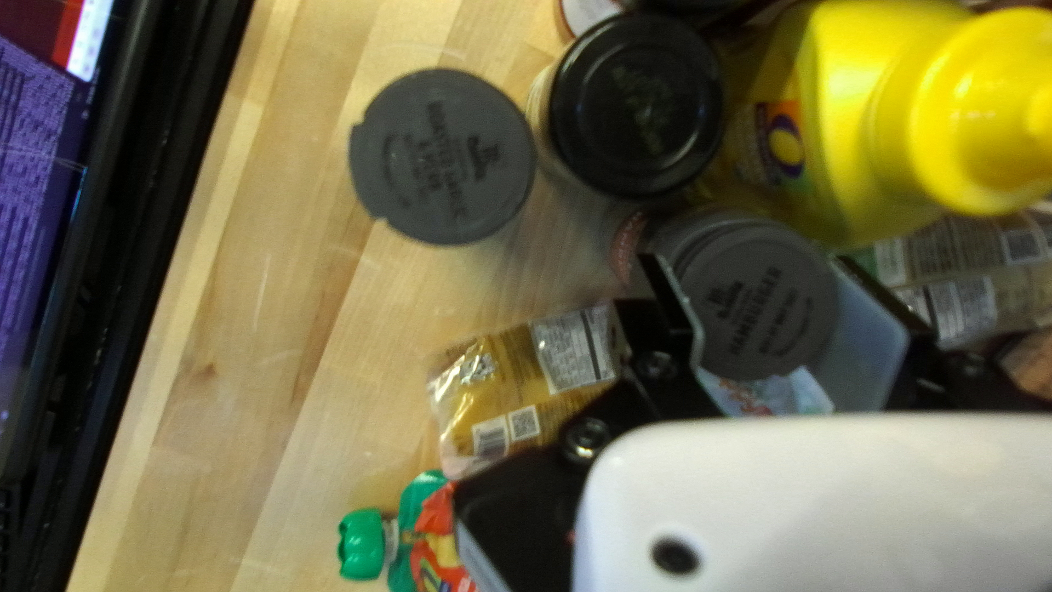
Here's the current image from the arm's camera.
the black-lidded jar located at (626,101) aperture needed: 4.5 cm
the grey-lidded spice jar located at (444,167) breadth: 4.1 cm
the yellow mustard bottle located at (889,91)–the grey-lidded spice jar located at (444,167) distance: 9.7 cm
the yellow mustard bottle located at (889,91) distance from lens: 12.1 cm
